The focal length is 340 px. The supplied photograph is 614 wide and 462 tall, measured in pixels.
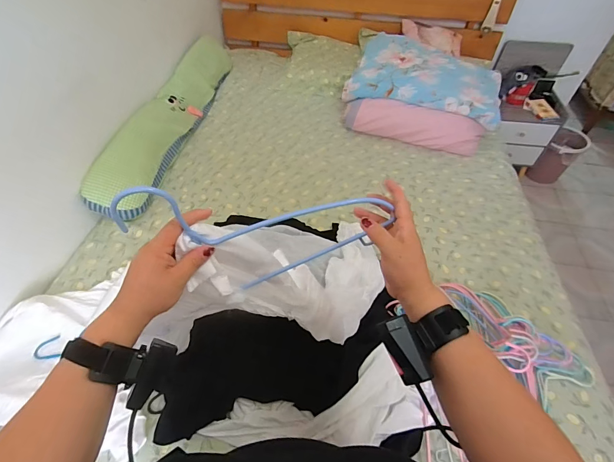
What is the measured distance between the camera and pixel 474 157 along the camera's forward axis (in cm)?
138.7

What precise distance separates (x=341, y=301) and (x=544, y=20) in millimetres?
1884

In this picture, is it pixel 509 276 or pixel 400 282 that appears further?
pixel 509 276

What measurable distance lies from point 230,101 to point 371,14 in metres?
0.89

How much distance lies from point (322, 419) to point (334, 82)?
1.49 meters

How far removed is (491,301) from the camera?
928mm

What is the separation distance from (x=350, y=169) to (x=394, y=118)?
0.31 m

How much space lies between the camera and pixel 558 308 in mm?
938

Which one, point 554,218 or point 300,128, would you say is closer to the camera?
point 300,128

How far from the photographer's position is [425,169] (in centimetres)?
137.2

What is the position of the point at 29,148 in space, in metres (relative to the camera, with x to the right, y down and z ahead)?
(-0.771, -0.227, 0.932)

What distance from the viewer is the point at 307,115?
1.56 meters

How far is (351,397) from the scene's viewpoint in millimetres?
716

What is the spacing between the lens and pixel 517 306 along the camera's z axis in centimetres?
95.9

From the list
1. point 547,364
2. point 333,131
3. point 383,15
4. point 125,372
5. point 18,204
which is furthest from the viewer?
point 383,15

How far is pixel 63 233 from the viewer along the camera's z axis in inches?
40.49

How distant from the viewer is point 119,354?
13.30 inches

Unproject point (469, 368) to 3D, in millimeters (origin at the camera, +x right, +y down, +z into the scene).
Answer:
(164, 138, 339)

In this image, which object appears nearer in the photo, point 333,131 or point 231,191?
point 231,191

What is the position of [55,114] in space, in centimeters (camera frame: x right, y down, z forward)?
(-74.9, -34.7, 99.9)

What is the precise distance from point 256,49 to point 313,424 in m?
1.93

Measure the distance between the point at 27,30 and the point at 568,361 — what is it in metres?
1.58

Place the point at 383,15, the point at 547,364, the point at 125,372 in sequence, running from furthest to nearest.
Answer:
the point at 383,15 > the point at 547,364 > the point at 125,372
